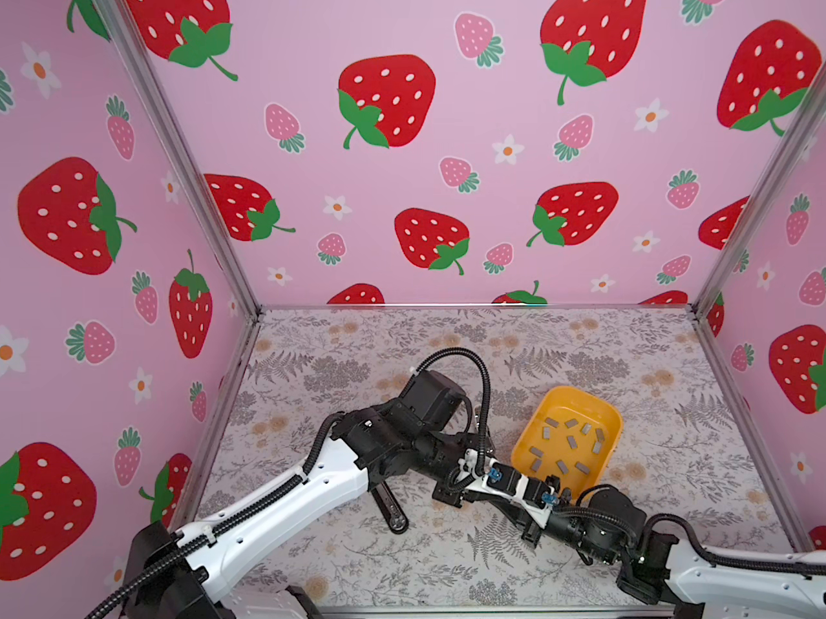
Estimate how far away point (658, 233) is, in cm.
111.2
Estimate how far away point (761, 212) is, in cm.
102.1
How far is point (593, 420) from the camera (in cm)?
101.0
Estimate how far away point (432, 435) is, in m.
0.62
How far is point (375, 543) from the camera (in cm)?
86.1
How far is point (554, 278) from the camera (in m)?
1.22
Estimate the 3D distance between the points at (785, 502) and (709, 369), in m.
0.32
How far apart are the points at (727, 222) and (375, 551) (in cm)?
103.9
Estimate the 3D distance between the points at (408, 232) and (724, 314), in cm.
82.1
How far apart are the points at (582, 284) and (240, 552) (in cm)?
101.5
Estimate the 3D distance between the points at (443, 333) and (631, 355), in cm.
46.2
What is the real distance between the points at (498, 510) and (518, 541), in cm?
6.5
